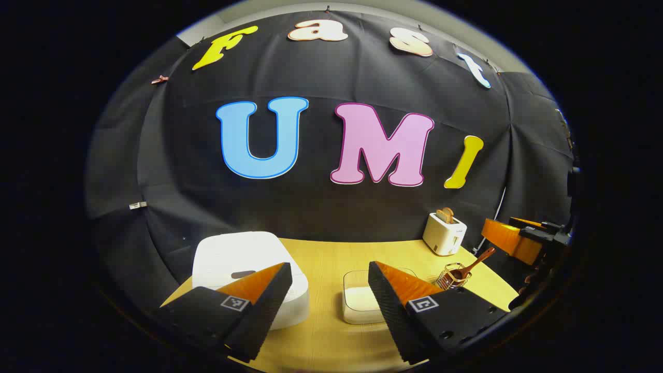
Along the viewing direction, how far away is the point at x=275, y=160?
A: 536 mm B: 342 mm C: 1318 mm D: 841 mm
A
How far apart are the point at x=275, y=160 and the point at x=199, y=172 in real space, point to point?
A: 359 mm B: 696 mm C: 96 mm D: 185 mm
A
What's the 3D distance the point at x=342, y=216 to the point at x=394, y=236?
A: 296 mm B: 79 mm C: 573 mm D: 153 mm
A
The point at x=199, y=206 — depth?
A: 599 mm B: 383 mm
A
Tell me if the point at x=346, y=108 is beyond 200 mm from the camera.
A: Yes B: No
A
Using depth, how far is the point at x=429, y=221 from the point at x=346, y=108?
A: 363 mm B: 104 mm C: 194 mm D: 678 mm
D
